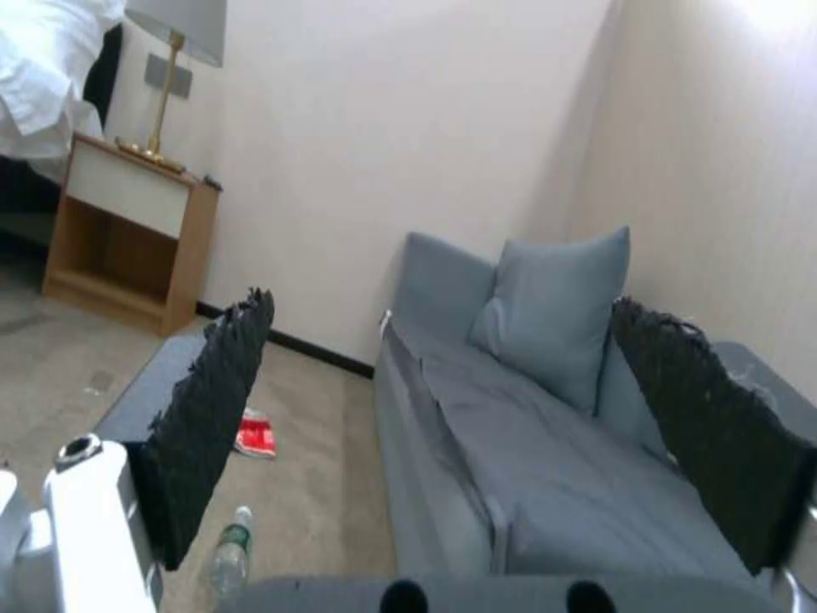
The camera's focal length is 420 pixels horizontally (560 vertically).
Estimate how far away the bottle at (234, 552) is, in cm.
66.5
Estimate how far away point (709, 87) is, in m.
1.351
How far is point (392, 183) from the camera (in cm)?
195.0
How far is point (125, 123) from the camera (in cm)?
175.2
